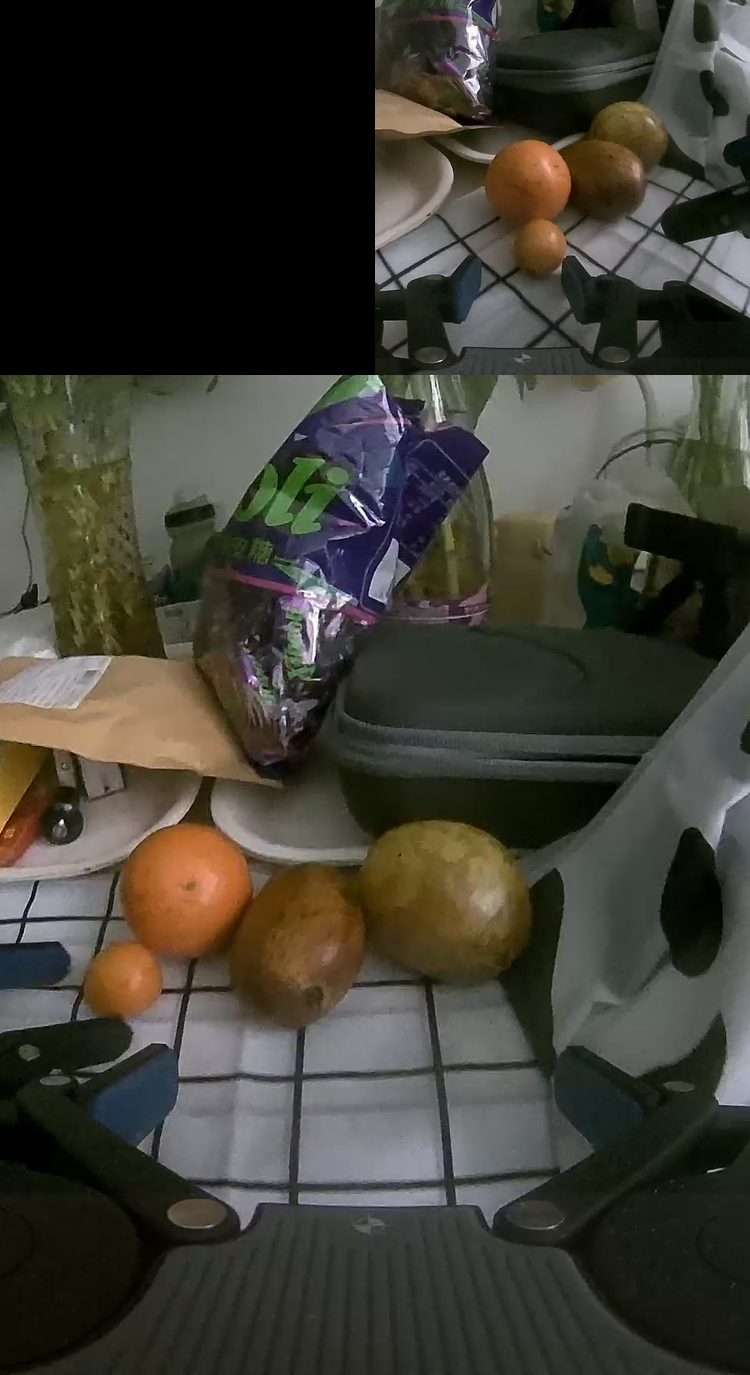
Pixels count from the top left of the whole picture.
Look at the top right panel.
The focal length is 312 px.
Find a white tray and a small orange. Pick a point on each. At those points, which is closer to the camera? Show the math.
White tray: at (407, 201), depth ~ 20.7 cm
Small orange: at (540, 247), depth ~ 15.9 cm
Comparison: 15.9 < 20.7
Closer: small orange
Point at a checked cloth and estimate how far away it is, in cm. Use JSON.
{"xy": [608, 247], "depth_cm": 18.0}
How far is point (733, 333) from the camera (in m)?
0.058
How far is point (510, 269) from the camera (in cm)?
17.0
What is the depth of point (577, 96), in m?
0.225
